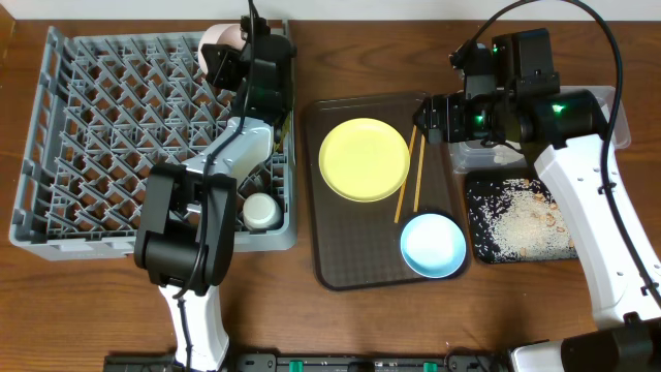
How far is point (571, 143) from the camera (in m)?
0.470
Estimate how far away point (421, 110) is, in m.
0.694
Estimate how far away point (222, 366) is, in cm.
69.8
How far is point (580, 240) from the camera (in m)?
0.462
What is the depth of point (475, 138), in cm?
66.0
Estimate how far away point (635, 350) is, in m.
0.392
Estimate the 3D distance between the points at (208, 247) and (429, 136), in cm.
34.0
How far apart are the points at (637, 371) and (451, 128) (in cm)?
34.7
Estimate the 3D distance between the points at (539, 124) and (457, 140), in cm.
17.2
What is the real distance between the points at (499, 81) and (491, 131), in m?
0.069
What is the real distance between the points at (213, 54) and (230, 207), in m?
0.423
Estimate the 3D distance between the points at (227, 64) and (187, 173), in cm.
30.1
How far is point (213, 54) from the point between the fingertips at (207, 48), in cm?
1.7
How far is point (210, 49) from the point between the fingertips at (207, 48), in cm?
1.9
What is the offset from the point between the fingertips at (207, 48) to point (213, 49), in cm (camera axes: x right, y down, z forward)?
1.6, 0.8, -2.1
